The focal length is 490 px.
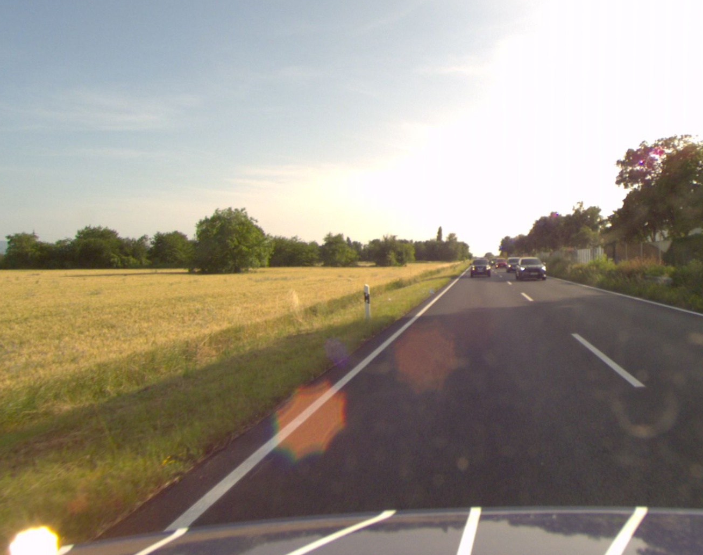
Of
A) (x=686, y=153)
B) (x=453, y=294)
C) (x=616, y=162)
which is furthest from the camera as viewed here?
(x=616, y=162)

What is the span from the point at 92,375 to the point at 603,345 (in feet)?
30.7

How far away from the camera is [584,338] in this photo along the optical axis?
29.8 ft

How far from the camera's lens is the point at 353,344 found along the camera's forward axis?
403 inches

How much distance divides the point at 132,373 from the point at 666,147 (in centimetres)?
6172

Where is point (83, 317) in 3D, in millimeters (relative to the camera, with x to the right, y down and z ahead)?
(-9141, 1396, 20821)

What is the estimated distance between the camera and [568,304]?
1547 cm

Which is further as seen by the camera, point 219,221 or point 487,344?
point 219,221

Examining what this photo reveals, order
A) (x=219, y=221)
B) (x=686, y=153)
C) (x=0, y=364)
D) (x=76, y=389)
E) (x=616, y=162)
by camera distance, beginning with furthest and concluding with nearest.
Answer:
1. (x=219, y=221)
2. (x=616, y=162)
3. (x=686, y=153)
4. (x=0, y=364)
5. (x=76, y=389)

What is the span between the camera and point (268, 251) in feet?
262

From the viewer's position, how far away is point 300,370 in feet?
26.7

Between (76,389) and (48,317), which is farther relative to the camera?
(48,317)

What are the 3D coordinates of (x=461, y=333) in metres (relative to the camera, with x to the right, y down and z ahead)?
(2.56, 1.28, 10.90)

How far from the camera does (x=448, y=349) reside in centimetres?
903

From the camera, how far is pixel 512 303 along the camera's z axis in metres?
17.1

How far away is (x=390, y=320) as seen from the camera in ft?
44.6

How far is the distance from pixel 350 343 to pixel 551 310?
7219 millimetres

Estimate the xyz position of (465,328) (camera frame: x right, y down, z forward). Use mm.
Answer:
(2801, 1233, 11491)

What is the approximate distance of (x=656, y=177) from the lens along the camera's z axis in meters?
47.2

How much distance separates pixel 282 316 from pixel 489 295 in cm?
852

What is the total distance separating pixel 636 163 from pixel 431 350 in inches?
2171

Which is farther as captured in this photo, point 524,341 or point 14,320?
point 14,320

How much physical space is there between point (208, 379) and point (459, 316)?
7.57 meters
